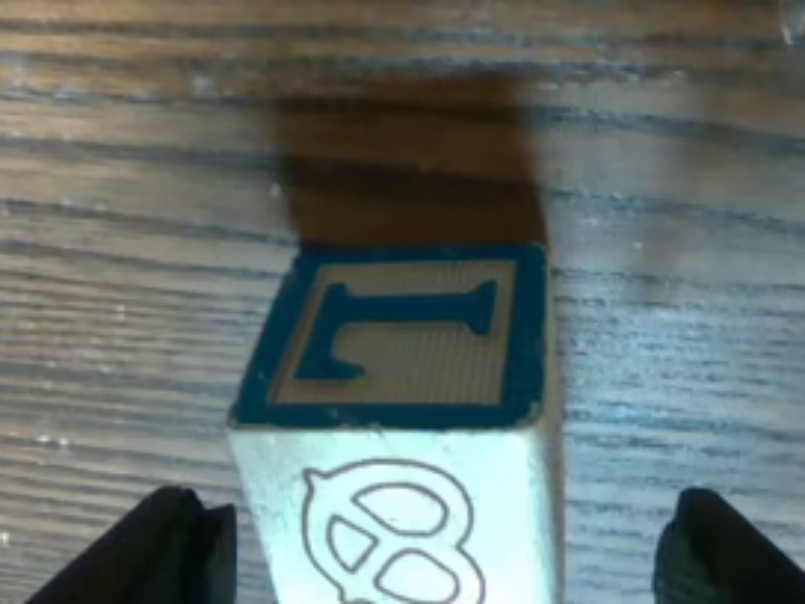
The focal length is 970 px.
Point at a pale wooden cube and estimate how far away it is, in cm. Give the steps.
Position in the image: (398, 398)
Endpoints: (232, 444), (557, 444)
Size in the image = 557 - 232 = 325 px
Real size ≈ 3.0 cm
Distance = focal length · real size / size in the image = 970 · 3.0 / 325 = 9.0 cm
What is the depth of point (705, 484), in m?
0.123
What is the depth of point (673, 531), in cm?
9.0
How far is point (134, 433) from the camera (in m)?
0.134
